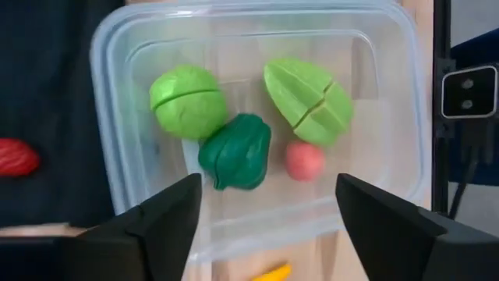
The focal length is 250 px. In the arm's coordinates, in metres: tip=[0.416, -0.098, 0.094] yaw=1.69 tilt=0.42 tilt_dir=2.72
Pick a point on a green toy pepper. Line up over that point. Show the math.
Green toy pepper: pixel (235, 151)
Spot straight below the gripper: (246, 171)
Offset right in the picture ~ -0.007 m
Offset up in the picture ~ 0.014 m
Picture right, in the arm's axes = (cos(yaw), sin(yaw)) = (cos(1.69), sin(1.69)) = (-0.119, 0.993)
Picture up, in the arm's axes = (-sin(yaw), cos(yaw)) = (-0.993, -0.119)
Move = offset right * picture right + offset up * picture up = -0.007 * (-0.119, 0.993) + 0.014 * (-0.993, -0.119) = (-0.013, -0.009) m
Target = tip + move = (0.416, -0.098) + (-0.013, -0.009) = (0.403, -0.107) m
Distance to move = sqrt((-0.013)**2 + (-0.009)**2) = 0.016 m
Already lined up (within 0.02 m)? 0.016 < 0.02, so yes
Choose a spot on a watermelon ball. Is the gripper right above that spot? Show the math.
Watermelon ball: pixel (306, 160)
Spot straight below the gripper: (246, 171)
Offset right in the picture ~ 0.050 m
Offset up in the picture ~ 0.006 m
Picture right, in the arm's axes = (cos(yaw), sin(yaw)) = (cos(1.69), sin(1.69)) = (-0.119, 0.993)
Picture up, in the arm's axes = (-sin(yaw), cos(yaw)) = (-0.993, -0.119)
Move = offset right * picture right + offset up * picture up = 0.050 * (-0.119, 0.993) + 0.006 * (-0.993, -0.119) = (-0.012, 0.049) m
Target = tip + move = (0.416, -0.098) + (-0.012, 0.049) = (0.404, -0.049) m
Distance to move = sqrt((-0.012)**2 + 0.049**2) = 0.050 m
Lined up (within 0.02 m)? 0.050 >= 0.02, so no
